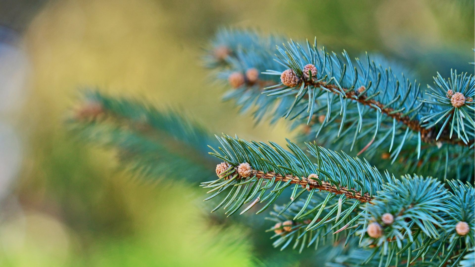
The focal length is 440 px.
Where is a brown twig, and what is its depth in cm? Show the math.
Pixel: (386, 110)
Edges: (259, 79), (470, 144)
Size in pixels = sqrt((470 - 259)^2 + (144 - 79)^2) = 221 px
Real size ≈ 11.1 cm
Distance from the camera = focal length * real size / size in pixels = 440 * 11.1 / 221 = 22.1 cm
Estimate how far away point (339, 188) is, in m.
0.19
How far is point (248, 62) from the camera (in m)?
0.29
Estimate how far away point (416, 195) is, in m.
0.17
